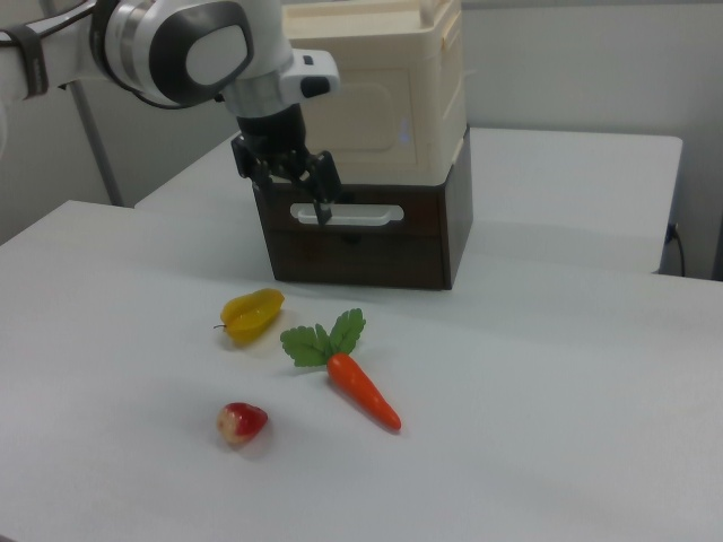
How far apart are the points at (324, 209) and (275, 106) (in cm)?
15.4
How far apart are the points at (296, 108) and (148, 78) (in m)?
0.187
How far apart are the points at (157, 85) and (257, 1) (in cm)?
13.1
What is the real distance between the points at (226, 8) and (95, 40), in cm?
13.7
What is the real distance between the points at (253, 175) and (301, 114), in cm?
12.4
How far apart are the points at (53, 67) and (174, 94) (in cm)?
12.1
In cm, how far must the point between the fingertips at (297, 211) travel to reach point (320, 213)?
5.3
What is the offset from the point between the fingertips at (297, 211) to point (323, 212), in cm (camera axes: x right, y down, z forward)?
3.7, 0.5, -4.3
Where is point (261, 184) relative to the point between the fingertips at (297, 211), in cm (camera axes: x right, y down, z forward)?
-4.7, -3.5, -0.7
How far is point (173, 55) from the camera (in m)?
0.624
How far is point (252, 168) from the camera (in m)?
0.895
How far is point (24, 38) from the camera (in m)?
0.627
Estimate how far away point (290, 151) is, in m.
0.809
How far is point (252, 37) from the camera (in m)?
0.687
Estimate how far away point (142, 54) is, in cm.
63.1
